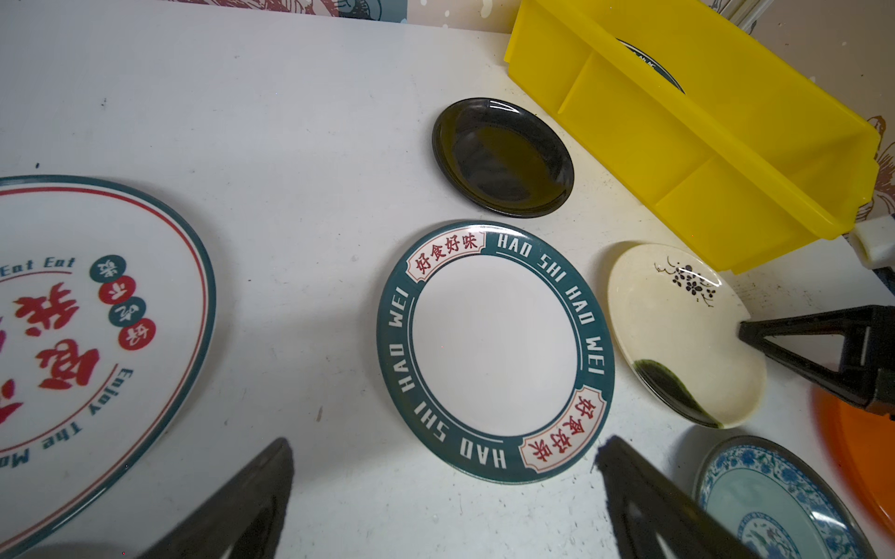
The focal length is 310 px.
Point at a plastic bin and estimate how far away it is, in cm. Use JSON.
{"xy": [744, 156], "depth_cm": 26.9}
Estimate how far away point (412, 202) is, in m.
0.29
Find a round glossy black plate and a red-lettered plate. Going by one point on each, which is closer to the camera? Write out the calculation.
Round glossy black plate: pixel (501, 156), depth ~ 33.0 cm
Red-lettered plate: pixel (107, 278), depth ~ 19.7 cm
Comparison: 19.7 < 33.0
Closer: red-lettered plate
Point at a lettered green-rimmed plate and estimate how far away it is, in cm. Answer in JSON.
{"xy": [492, 334], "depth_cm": 24.7}
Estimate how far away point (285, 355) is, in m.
0.21
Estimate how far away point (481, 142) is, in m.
0.33
